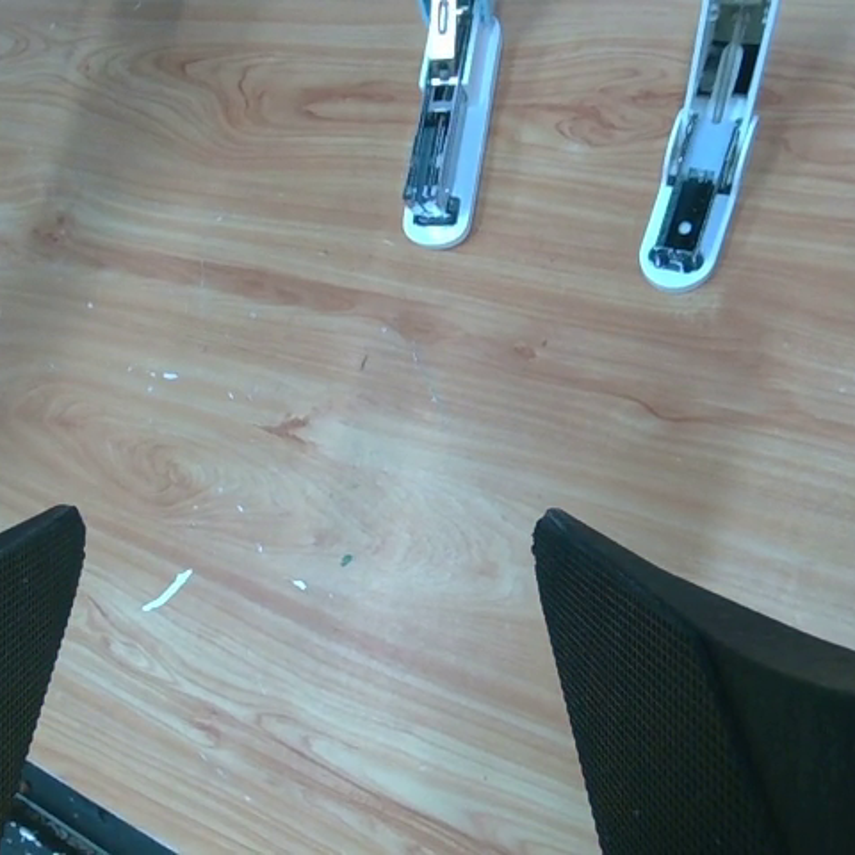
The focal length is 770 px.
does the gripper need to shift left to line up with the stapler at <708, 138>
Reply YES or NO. NO
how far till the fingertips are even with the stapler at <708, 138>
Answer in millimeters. 179
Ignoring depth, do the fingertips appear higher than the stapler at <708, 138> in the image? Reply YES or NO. NO
